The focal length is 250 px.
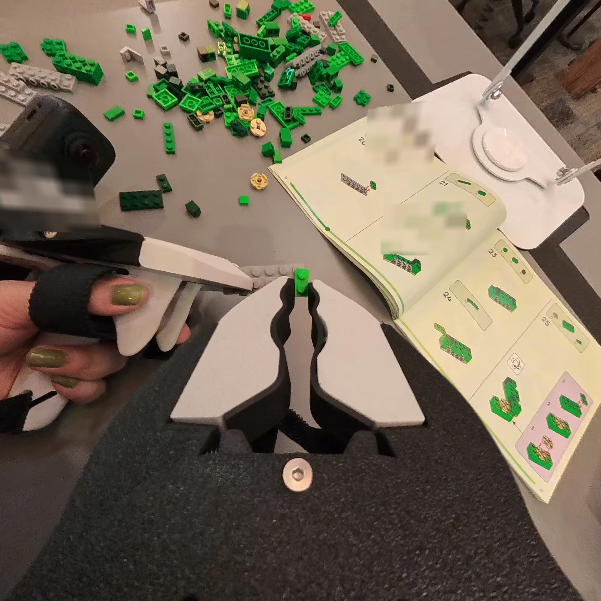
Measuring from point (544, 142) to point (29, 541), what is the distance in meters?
0.633

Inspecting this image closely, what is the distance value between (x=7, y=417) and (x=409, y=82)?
48.4cm

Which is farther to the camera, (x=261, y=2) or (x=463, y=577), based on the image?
(x=261, y=2)

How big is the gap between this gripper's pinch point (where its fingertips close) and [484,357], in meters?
0.213

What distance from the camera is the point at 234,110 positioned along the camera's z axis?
25.5 cm

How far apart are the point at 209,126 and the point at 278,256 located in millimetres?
150

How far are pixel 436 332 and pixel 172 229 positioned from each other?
0.838ft

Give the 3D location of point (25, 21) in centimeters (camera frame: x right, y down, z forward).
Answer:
(-25.6, -26.1, 23.5)

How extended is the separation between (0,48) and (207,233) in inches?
9.46

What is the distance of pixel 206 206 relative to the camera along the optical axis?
0.745 feet

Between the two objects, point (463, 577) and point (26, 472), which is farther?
point (26, 472)

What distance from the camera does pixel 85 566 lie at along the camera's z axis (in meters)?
0.039

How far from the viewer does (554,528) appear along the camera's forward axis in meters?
0.217

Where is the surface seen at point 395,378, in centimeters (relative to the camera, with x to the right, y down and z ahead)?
(2.8, 2.3, 7.4)

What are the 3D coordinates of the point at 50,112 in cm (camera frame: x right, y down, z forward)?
(-14.8, -11.1, 14.9)

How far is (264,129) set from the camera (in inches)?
9.94

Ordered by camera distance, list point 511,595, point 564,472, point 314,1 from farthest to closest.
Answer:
1. point 314,1
2. point 564,472
3. point 511,595

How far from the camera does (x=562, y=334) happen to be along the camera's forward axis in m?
0.267

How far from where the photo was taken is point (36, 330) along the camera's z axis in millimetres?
126

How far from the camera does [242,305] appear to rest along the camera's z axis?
0.338 ft

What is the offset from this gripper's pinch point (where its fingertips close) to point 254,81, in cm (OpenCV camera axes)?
(-5.0, -22.2, 12.4)

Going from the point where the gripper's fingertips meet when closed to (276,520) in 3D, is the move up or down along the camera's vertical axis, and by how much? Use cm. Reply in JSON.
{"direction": "down", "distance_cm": 4.7}

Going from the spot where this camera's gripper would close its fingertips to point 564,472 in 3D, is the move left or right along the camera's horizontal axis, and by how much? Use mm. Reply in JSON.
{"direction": "right", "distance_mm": 241}

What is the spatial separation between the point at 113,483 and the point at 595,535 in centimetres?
38.3

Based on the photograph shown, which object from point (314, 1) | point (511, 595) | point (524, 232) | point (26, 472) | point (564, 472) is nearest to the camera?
point (511, 595)

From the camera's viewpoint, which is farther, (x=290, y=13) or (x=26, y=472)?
(x=290, y=13)

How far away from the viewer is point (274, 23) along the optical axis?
0.941 feet
